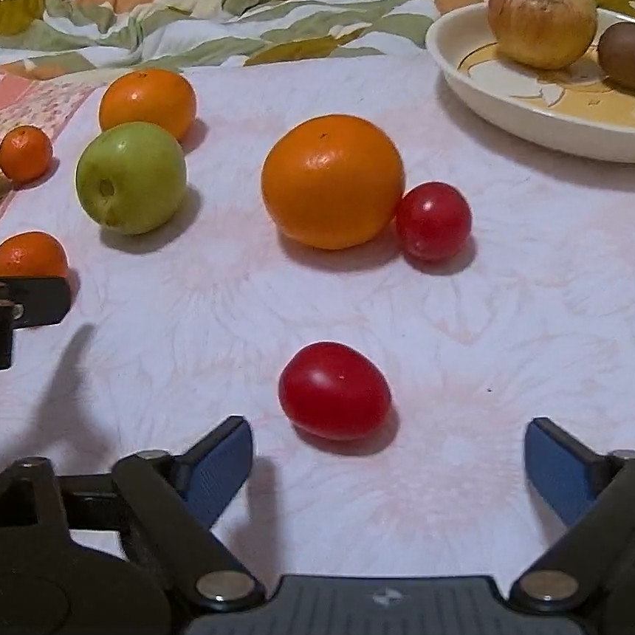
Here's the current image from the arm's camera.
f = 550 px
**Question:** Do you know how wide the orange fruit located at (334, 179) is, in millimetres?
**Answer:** about 57 mm

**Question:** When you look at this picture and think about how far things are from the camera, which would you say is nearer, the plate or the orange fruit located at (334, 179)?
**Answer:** the orange fruit

